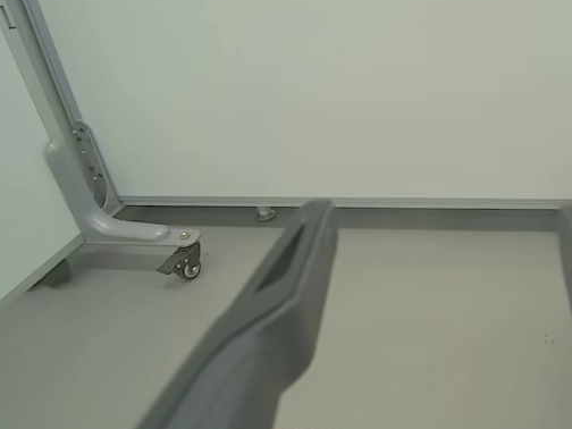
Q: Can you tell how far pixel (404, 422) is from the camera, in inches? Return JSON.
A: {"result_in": 26.6}
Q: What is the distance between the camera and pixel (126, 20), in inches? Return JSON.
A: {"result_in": 38.2}
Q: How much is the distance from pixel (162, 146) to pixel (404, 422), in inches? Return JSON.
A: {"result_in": 26.1}
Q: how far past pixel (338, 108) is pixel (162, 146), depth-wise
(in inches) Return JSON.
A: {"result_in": 6.7}
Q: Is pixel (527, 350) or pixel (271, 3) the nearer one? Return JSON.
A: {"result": "pixel (527, 350)"}
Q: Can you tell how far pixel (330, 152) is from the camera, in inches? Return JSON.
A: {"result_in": 38.1}
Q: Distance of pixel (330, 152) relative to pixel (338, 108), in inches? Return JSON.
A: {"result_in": 3.4}
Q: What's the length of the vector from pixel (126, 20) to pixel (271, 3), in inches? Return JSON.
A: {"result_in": 10.1}
